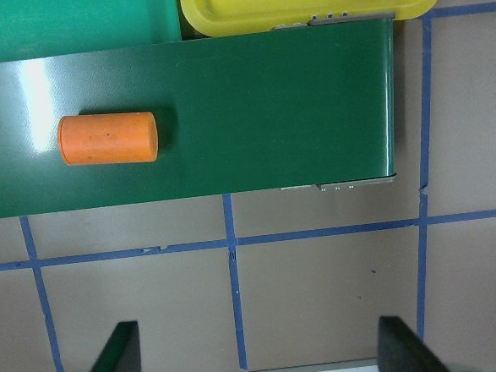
To reach the green tray at x=7, y=21, the printed orange cylinder would have to move horizontally in the image, toward the left.
In the image, the green tray at x=7, y=21 is, relative to the yellow tray at x=219, y=8, on the left.
The answer for where the yellow tray at x=219, y=8 is vertically in the image relative to the printed orange cylinder is up.
The way the green tray at x=7, y=21 must go, vertically in the frame, to land at the printed orange cylinder is down.
